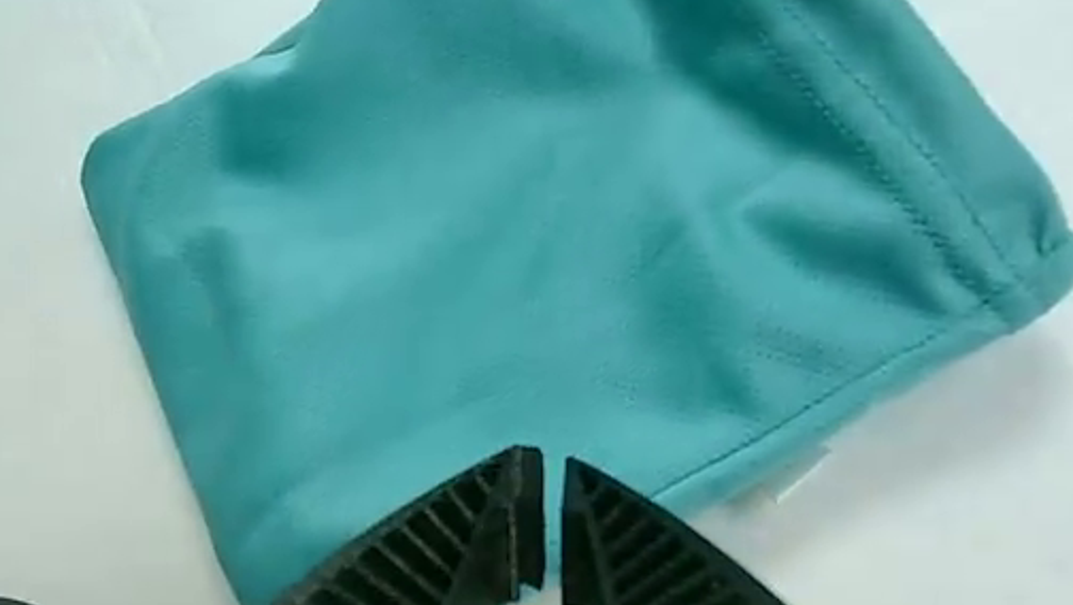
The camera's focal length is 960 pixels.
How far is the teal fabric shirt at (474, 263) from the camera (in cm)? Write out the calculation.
True size ≈ 15.8 cm
Edges: (177, 439), (908, 8)
Size in pixels = √((908 - 177)² + (439 - 8)²) = 849 px
Distance from the camera = focal length × true size / size in pixels = 960 × 15.8 / 849 = 17.9 cm
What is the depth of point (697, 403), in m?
0.163
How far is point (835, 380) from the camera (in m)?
0.157
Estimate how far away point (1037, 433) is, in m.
0.168
